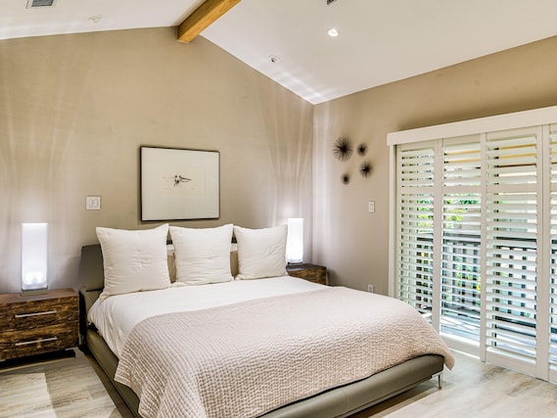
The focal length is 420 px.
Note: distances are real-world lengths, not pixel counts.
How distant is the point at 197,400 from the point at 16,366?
7.20 ft

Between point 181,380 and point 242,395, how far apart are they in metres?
0.31

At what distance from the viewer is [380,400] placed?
2.60 metres

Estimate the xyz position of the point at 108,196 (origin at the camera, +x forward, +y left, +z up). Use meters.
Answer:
(3.93, 1.59, 0.12)

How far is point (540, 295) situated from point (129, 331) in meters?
2.91

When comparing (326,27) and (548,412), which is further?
(326,27)

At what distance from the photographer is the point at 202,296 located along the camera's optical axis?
327 centimetres

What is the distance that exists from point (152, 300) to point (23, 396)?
100cm

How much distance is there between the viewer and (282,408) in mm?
2168

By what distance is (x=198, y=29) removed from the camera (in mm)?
3932

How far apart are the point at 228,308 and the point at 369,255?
2236 mm

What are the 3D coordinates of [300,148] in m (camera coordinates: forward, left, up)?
(5.24, -0.27, 0.76)

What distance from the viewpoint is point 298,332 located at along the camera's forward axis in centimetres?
236

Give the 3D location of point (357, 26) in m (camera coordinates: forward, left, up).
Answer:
(3.58, -0.68, 1.56)

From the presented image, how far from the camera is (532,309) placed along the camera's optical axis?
10.3 ft

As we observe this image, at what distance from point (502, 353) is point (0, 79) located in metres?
4.63

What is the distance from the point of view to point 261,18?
150 inches

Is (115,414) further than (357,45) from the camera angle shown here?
No

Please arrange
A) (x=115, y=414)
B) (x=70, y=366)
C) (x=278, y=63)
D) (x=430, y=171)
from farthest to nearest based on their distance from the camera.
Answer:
(x=278, y=63) → (x=430, y=171) → (x=70, y=366) → (x=115, y=414)

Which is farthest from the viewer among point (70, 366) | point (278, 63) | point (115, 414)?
point (278, 63)

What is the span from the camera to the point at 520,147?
3.26m

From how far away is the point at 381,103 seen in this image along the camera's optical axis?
444cm

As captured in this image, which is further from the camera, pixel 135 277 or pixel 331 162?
pixel 331 162
